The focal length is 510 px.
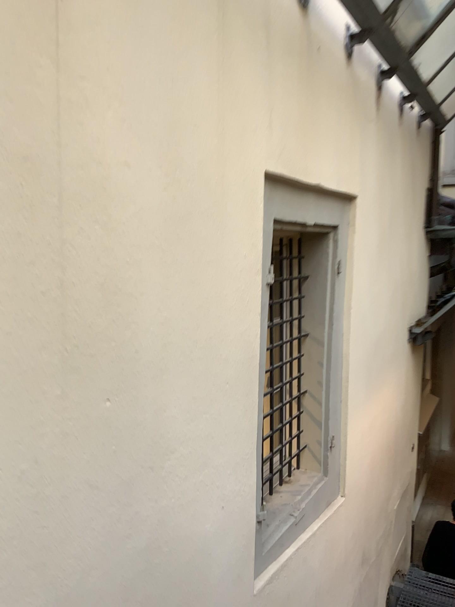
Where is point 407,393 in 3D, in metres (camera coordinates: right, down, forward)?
(1.54, 0.79, 4.36)

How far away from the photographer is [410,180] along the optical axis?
13.2ft

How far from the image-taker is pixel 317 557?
2648 millimetres

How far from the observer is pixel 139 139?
3.90 ft

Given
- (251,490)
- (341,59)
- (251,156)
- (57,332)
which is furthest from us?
(341,59)

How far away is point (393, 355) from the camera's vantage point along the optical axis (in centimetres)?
383

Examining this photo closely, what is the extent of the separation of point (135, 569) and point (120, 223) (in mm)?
874

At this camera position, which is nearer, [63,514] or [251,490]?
[63,514]

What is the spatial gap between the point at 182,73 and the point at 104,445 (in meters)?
0.95

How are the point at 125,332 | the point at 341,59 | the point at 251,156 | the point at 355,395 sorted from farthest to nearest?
the point at 355,395, the point at 341,59, the point at 251,156, the point at 125,332

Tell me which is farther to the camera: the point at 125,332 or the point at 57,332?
the point at 125,332

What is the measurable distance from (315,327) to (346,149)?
95 cm

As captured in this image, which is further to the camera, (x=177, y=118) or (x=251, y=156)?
(x=251, y=156)

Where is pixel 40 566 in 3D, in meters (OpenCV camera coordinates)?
(-0.38, 0.54, 1.02)

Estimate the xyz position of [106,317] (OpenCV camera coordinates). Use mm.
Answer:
(-273, 36, 1133)

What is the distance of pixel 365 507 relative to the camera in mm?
3475

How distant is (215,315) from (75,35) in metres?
0.84

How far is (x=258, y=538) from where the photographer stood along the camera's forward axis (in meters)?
2.14

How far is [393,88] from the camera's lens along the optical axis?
308 cm

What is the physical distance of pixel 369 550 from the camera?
369 cm

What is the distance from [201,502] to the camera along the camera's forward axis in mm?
1578

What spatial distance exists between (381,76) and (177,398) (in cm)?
236

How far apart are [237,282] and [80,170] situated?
73 centimetres
